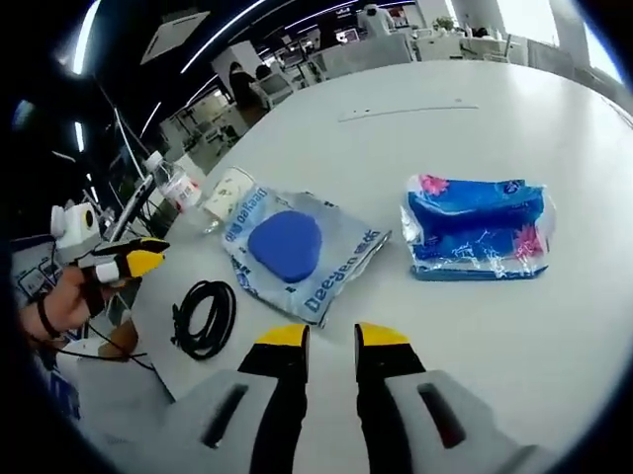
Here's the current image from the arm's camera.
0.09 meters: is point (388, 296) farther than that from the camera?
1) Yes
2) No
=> 1
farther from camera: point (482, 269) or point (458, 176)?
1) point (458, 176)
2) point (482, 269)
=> 1
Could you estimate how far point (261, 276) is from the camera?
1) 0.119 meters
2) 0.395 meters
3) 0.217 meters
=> 3
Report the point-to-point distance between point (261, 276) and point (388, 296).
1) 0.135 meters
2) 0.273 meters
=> 1
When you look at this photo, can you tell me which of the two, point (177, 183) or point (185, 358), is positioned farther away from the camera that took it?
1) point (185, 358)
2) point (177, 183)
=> 2
